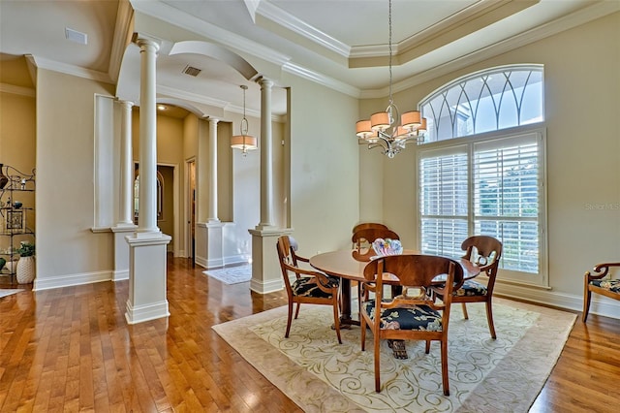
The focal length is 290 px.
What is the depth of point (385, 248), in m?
2.771
